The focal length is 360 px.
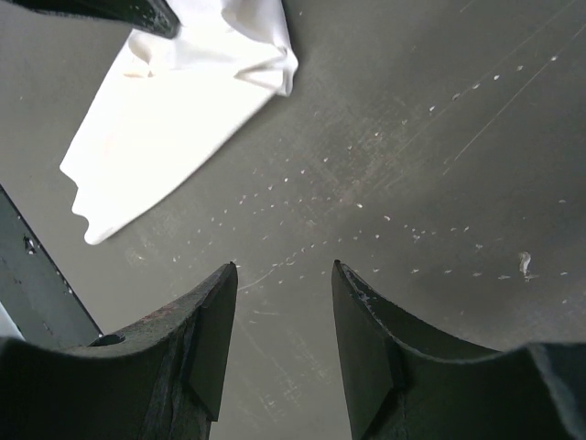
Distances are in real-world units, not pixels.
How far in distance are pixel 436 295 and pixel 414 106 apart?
0.095 m

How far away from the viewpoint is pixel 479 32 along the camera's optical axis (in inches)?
5.96

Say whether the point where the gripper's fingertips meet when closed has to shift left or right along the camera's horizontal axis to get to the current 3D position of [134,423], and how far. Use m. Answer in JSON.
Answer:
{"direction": "left", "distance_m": 0.021}

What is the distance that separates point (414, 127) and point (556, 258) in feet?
0.281

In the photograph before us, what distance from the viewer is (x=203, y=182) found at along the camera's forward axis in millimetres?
238

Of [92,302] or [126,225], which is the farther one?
[92,302]

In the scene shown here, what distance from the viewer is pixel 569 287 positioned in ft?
0.512

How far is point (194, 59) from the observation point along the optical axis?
21.1cm

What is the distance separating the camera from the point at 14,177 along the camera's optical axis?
1.129ft

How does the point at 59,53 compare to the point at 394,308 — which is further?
the point at 59,53

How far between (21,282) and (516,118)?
451 mm

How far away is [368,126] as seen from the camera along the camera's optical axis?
0.181 metres

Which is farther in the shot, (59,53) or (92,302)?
(92,302)

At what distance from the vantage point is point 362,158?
0.186 meters

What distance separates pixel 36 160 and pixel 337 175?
28.8 cm

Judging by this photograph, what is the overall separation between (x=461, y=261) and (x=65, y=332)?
14.48 inches

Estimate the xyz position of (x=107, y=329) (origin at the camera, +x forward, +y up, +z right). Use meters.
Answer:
(0.326, -0.097, -0.170)

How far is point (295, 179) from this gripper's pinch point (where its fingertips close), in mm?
73

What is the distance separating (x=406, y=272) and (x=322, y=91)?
0.105 metres

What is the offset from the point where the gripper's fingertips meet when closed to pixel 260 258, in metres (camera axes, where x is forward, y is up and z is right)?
(0.080, -0.003, -0.017)

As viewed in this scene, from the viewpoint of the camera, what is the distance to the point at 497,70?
0.496 ft

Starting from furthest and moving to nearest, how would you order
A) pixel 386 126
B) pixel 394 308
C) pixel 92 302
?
pixel 92 302
pixel 386 126
pixel 394 308

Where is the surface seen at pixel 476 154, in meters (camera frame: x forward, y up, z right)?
(0.162, 0.031, 0.083)

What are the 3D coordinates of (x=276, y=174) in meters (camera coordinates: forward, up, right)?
(0.211, 0.028, -0.010)

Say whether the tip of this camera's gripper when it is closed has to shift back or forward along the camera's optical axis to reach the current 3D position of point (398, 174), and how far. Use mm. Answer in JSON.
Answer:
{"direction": "forward", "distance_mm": 30}

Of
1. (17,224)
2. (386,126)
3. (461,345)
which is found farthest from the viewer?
(17,224)

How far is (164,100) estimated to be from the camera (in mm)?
236
